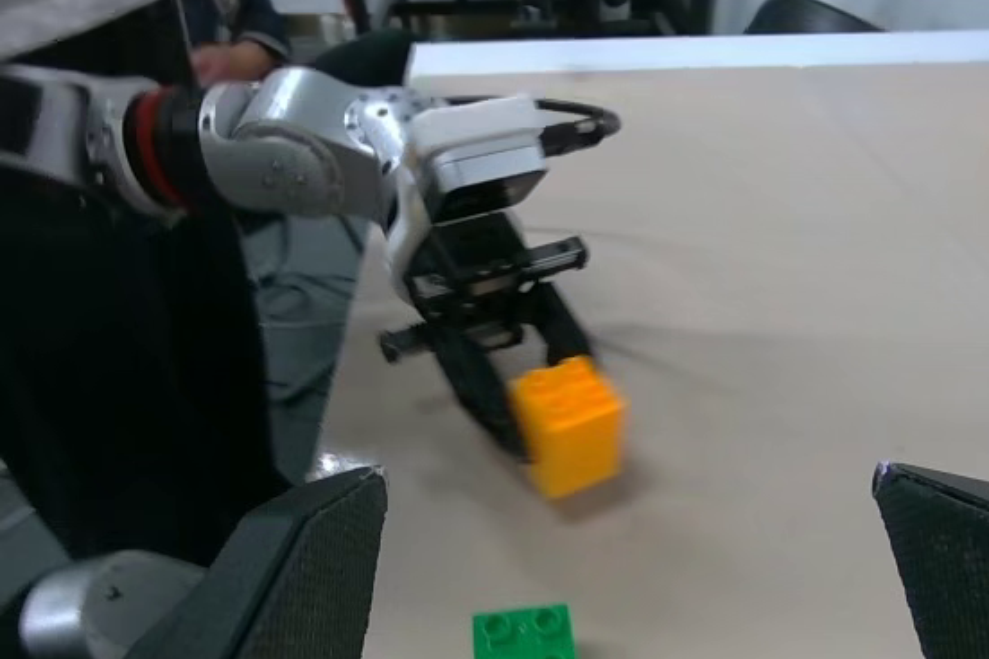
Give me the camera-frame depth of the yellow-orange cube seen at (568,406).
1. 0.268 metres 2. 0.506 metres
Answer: 1
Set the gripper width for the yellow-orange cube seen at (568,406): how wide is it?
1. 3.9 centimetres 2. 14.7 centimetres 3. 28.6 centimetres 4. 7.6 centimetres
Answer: 1
